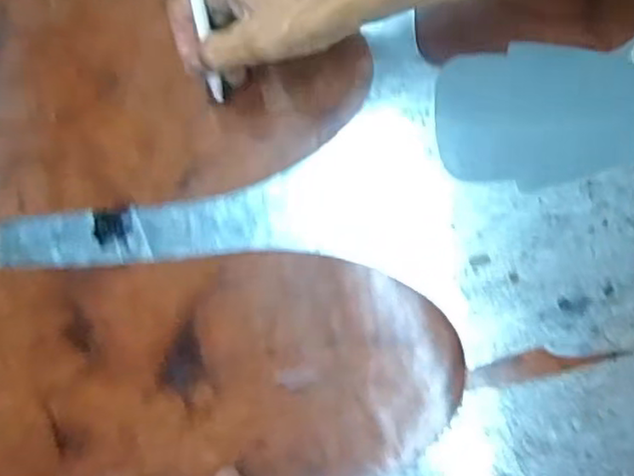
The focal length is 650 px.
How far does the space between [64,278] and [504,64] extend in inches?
13.23

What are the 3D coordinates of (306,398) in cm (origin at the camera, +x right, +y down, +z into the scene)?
(-0.2, 10.2, 44.4)

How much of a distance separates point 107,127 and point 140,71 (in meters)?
0.046

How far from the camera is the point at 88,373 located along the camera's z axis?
1.566 ft

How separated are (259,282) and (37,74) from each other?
0.733 feet

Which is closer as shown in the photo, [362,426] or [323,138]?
[362,426]

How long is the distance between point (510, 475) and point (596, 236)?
165mm

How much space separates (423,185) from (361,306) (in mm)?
93

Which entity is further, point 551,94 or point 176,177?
point 176,177

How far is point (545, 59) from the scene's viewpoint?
0.440 meters

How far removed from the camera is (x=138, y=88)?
507 mm

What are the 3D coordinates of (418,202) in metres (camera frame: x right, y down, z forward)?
(0.072, -0.025, 0.447)

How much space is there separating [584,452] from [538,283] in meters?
0.110

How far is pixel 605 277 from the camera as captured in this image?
41.0 centimetres

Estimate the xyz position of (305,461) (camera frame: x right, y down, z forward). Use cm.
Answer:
(-0.3, 14.0, 43.5)

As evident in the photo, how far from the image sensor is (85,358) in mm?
479

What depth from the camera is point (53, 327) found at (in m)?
0.489

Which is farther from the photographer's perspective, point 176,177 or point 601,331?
point 176,177

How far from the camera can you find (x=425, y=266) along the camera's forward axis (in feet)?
1.443

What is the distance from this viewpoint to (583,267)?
0.414 metres

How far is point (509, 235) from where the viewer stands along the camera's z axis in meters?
0.430
